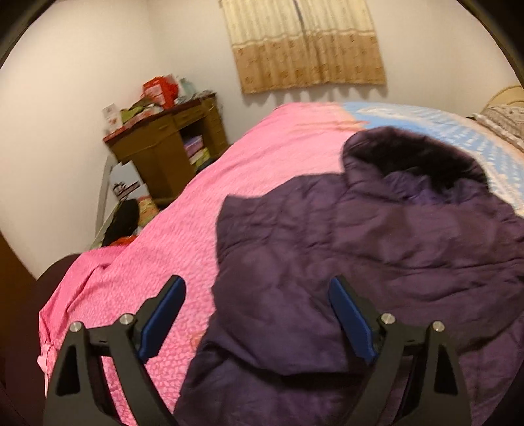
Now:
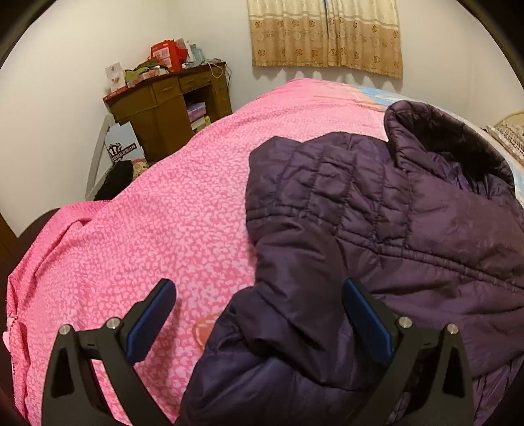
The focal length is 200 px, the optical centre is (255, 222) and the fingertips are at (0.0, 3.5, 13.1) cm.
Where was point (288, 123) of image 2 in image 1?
[265, 165]
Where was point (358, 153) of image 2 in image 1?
[314, 195]
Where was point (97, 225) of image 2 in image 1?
[117, 271]
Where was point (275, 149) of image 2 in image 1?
[240, 206]
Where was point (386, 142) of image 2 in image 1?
[344, 175]
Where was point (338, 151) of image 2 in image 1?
[294, 198]
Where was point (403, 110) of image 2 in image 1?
[359, 142]
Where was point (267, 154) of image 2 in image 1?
[235, 211]
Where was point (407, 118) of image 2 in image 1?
[363, 149]
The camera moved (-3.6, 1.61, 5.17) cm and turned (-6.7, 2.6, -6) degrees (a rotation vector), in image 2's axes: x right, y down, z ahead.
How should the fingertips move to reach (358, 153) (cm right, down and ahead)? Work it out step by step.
Match in image 1: (314, 195)
Lens distortion: too large to triangulate
Depth by eye ≈ 13.9 cm
Right of the camera ≈ 8.3 cm
Down from the camera ≈ -5.6 cm
From the fingertips = (right, down, depth) − fingertips = (8.3, -5.6, 13.9) − (0.0, 3.5, 13.1) = (8.3, -9.1, 0.8) cm
Between the fingers? no
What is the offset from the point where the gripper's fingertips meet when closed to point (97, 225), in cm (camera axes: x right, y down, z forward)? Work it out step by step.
Match in image 1: (117, 271)
Lens distortion: too large to triangulate
Depth by eye ≈ 15.8 cm
Right of the camera ≈ -16.3 cm
Down from the camera ≈ 0.3 cm
From the fingertips = (right, down, depth) − fingertips = (-16.3, 0.3, 15.8) − (0.0, 3.5, 13.1) = (-16.3, -3.2, 2.7) cm
Between the fingers? no
